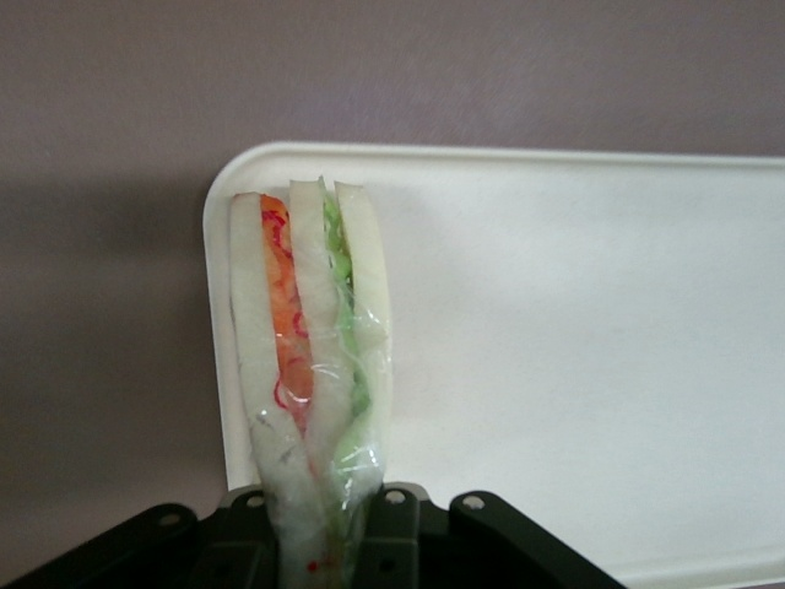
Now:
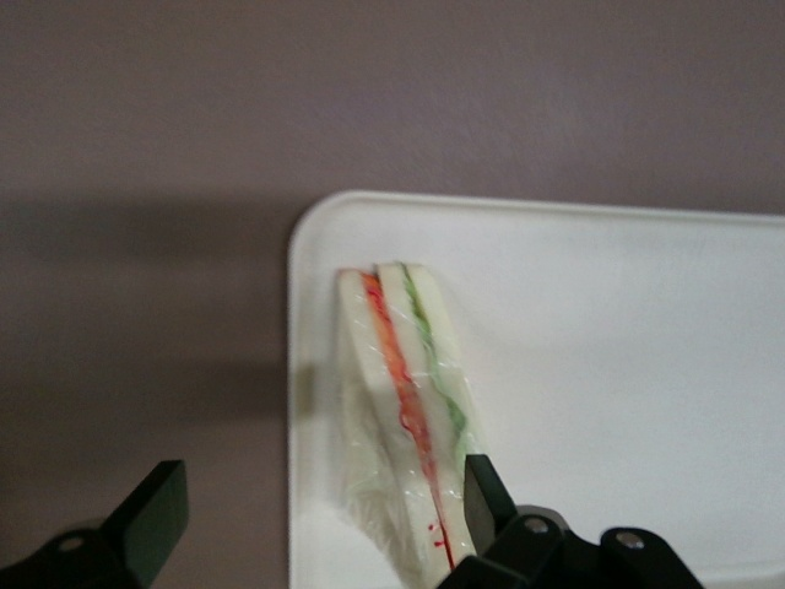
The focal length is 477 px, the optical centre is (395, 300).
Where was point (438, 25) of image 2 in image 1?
out of view
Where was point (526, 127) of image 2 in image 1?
[485, 56]
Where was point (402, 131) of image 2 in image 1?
[332, 66]
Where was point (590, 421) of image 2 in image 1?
[574, 404]
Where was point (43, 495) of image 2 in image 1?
out of view
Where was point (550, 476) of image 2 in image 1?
[530, 468]
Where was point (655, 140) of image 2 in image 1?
[642, 69]
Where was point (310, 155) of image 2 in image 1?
[220, 99]
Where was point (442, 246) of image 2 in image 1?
[389, 206]
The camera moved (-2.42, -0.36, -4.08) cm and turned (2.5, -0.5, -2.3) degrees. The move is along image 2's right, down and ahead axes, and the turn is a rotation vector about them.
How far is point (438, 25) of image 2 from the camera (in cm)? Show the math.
Match in image 1: out of view, so can't triangulate
Depth by eye ≈ 23.3 cm
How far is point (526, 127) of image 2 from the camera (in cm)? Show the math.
Match in image 1: (485, 56)
Lens distortion: small
Corrected for the turn = (485, 56) rotated by (-2.5, 0.5, 2.3) degrees = (497, 85)
Parallax in y = 85 − 127 = -42 px
Pixels from centre = 85 − 300 = -215 px
Depth = (focal length × move down − pixels from centre × move ahead) ÷ parallax = (477 × (-0.36) − (-215) × (-4.08)) ÷ (-42) = (-171.72 − 877.2) ÷ (-42) = -1048.92 ÷ (-42) = 25.0 cm
